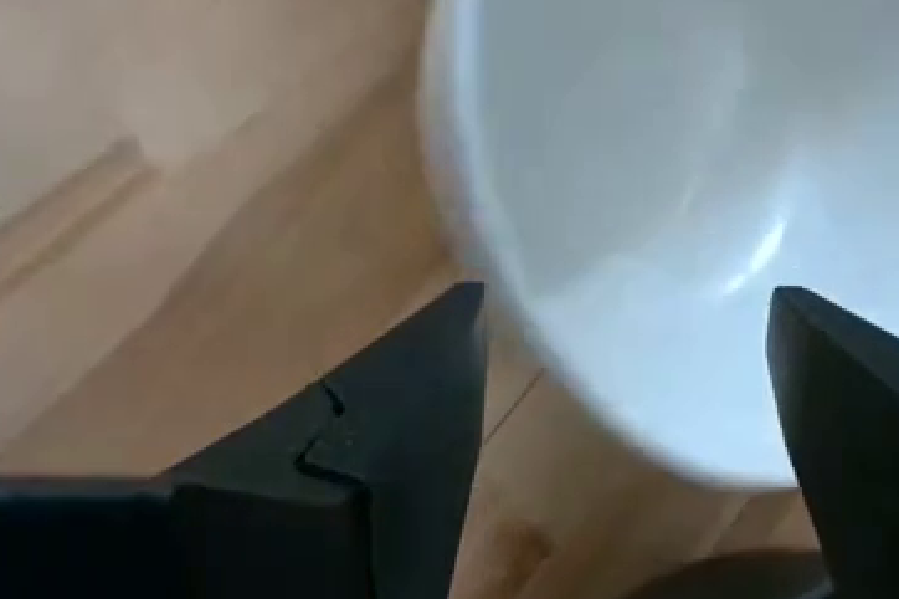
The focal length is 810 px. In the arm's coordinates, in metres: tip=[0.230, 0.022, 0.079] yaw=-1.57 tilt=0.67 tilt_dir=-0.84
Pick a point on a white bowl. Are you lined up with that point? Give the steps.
White bowl: at (721, 75)
Going straight down, the gripper lands at: (406, 294)
Gap right in the image: about 0.085 m
Gap up in the image: about 0.058 m
Image right, in the arm's axes = (cos(yaw), sin(yaw)) = (cos(-1.57), sin(-1.57)) = (0.001, -1.000)
Image up, in the arm's axes = (-sin(yaw), cos(yaw)) = (1.000, 0.001)
Move = gap right * image right + gap up * image up = 0.085 * (0.001, -1.000) + 0.058 * (1.000, 0.001) = (0.058, -0.085) m
Goal = tip + move = (0.230, 0.022) + (0.058, -0.085) = (0.288, -0.063) m
Length of the move = sqrt(0.058^2 + (-0.085)^2) = 0.103 m
Lined up (within 0.02 m)? 0.103 >= 0.02, so no
